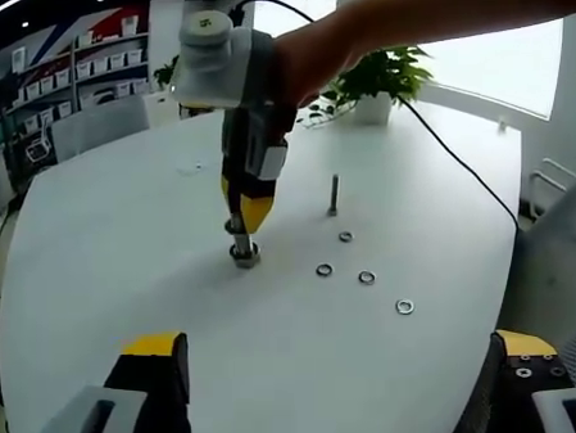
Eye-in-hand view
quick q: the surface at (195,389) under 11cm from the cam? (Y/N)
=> N
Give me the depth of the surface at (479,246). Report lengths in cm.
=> ~31.2cm
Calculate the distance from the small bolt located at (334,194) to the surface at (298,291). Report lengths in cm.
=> ~16.6cm
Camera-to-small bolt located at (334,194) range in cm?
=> ~38.3cm
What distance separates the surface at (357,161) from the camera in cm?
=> ~58.3cm
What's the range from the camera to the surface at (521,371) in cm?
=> ~5.5cm
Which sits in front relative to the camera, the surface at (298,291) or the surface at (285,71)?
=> The surface at (285,71)
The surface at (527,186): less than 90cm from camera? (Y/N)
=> N
